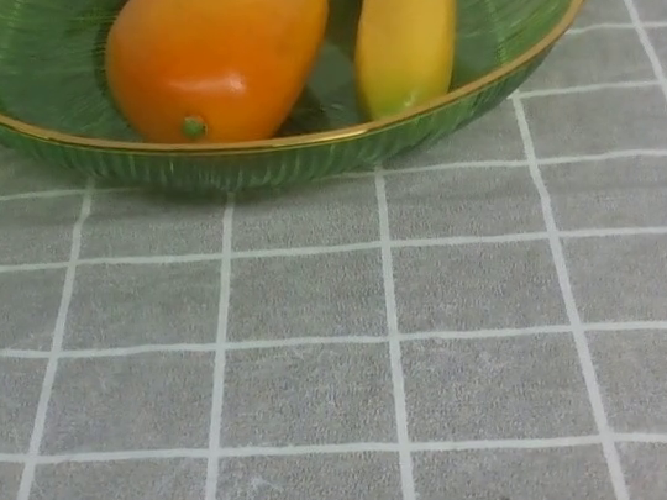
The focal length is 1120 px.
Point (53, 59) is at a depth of 44.4 centimeters.
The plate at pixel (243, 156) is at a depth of 33.0 centimeters.
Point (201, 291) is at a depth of 33.4 centimeters.
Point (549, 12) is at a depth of 40.3 centimeters.
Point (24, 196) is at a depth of 37.7 centimeters.
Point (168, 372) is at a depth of 30.9 centimeters.
